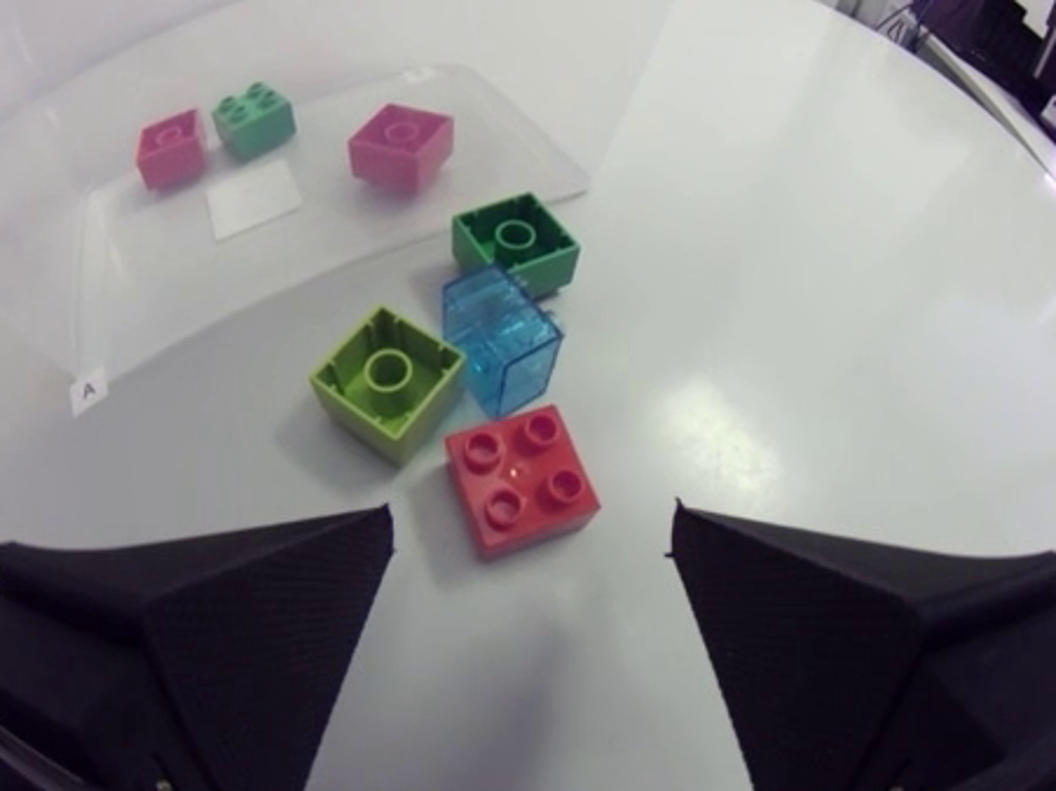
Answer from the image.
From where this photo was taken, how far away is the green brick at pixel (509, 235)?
7 in.
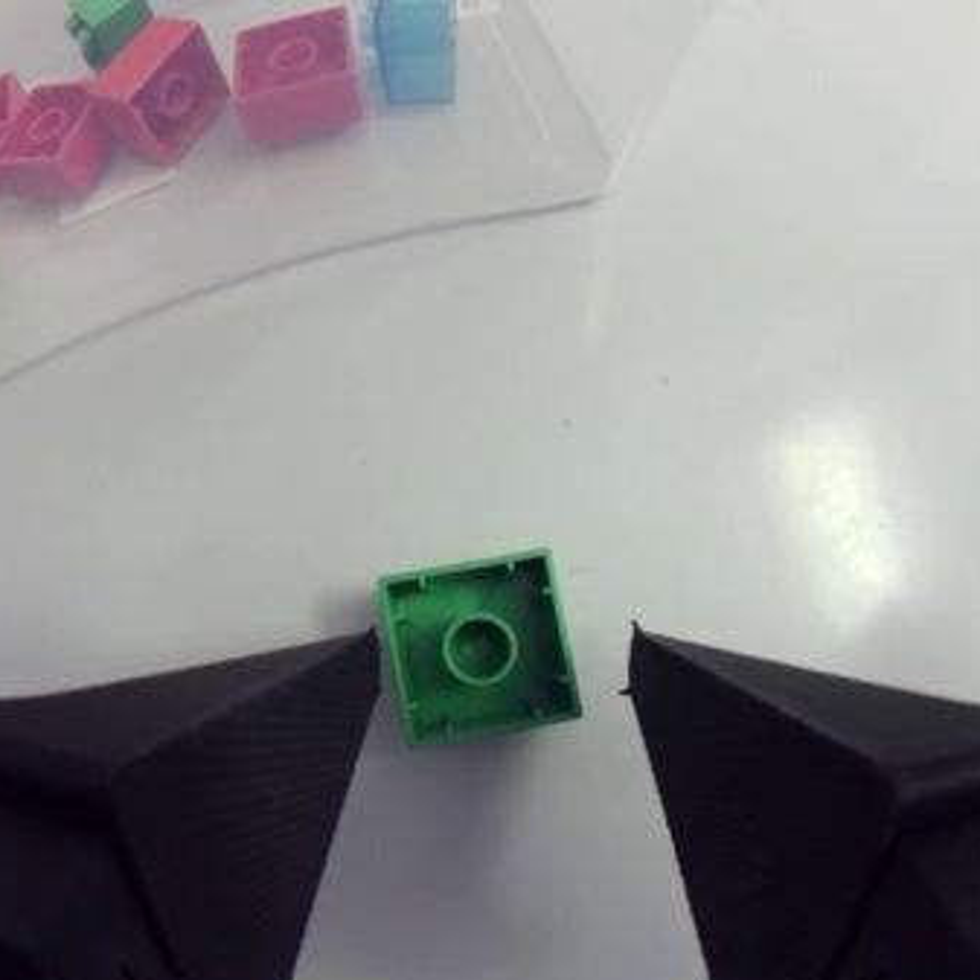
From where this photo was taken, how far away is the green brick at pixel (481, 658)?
5 in.
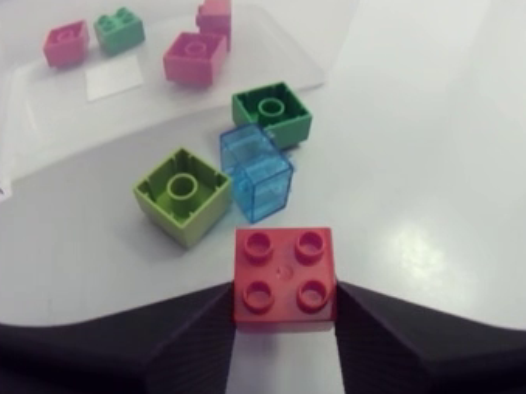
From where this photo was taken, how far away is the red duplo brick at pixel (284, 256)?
4 in.
